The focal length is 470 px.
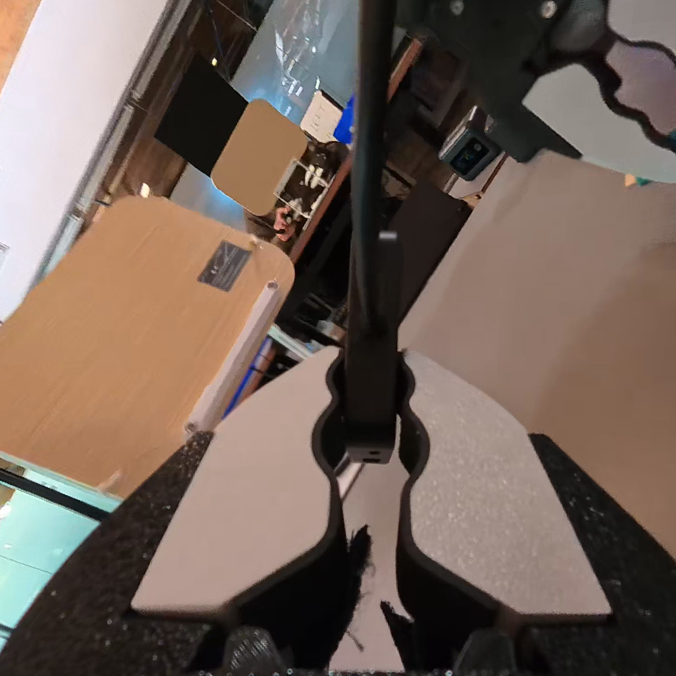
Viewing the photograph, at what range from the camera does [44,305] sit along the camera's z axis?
1.676 feet

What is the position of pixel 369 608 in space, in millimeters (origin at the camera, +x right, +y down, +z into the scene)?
(23, 197, 314)

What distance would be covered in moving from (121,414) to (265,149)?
1.510 m

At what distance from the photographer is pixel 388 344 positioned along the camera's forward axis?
11.2cm

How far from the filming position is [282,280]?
577 mm

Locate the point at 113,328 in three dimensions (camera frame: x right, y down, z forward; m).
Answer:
(-0.234, -0.005, 0.508)

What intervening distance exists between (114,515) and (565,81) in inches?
9.98

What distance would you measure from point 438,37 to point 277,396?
0.725ft

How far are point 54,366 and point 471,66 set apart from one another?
44.4cm

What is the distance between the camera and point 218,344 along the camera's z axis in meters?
0.516

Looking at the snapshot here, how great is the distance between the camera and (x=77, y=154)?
146.95 inches

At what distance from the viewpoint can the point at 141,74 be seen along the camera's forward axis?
3.767 meters

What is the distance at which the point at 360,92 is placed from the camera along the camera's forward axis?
0.279ft

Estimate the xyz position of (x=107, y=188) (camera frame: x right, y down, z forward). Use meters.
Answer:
(-1.870, -1.171, 4.102)

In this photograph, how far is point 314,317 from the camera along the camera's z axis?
171.81 inches

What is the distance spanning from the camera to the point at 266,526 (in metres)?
0.073
